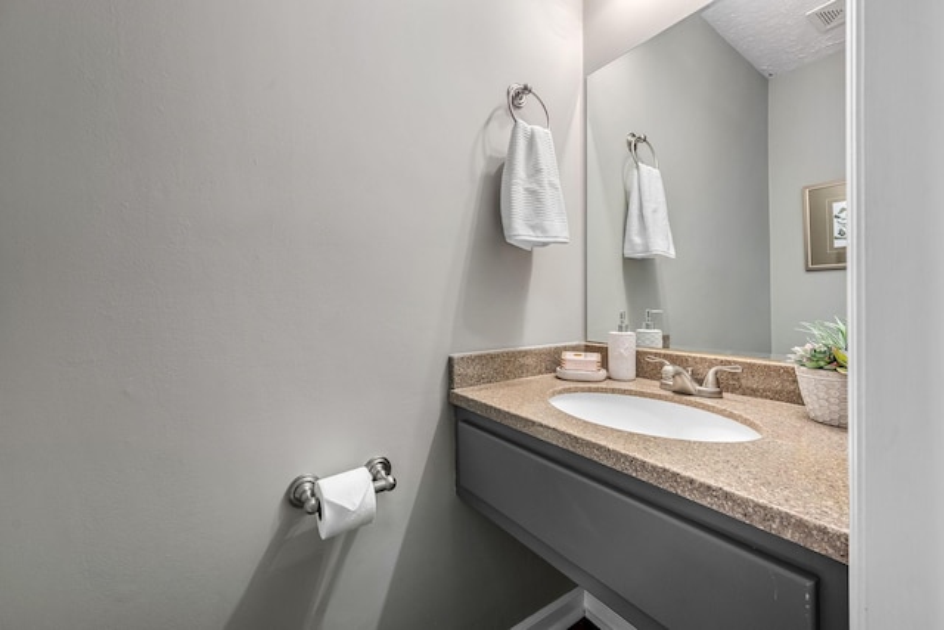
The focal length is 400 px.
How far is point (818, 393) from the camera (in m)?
0.774
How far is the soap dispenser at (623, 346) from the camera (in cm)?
122.6
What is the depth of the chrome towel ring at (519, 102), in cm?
120.1
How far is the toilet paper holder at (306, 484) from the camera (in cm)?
88.8
